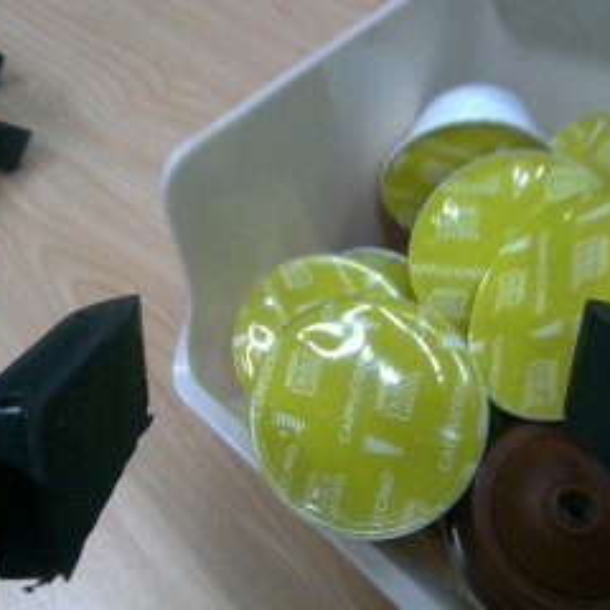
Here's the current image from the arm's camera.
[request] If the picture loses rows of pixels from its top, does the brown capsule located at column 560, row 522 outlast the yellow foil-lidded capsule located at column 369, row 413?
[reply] Yes.
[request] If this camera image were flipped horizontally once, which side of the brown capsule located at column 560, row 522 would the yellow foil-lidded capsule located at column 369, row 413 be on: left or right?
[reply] Right.
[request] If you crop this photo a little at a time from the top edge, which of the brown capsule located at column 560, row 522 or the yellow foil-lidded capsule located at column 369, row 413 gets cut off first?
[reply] The yellow foil-lidded capsule.
